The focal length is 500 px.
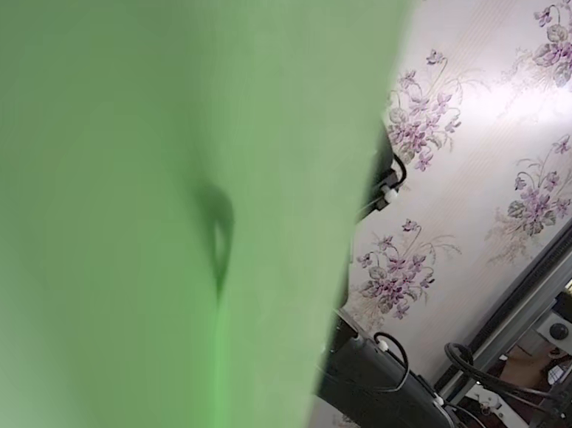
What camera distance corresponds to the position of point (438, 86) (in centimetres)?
71.1

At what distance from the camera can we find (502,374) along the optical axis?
77.3 centimetres

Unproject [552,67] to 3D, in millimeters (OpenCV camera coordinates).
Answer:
(336, -171, 717)

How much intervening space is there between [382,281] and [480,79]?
282mm

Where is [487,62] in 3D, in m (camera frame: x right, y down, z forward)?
(0.254, -0.179, 0.711)

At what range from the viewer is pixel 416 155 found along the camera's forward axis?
28.61 inches

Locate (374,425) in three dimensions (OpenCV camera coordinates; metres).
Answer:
(0.069, 0.159, 0.391)

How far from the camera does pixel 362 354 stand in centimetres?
34.4

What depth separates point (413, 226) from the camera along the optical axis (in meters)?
0.746

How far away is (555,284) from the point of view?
74.9 centimetres

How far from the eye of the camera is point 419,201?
0.740 meters

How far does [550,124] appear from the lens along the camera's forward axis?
28.83 inches

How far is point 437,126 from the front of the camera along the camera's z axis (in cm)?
72.1
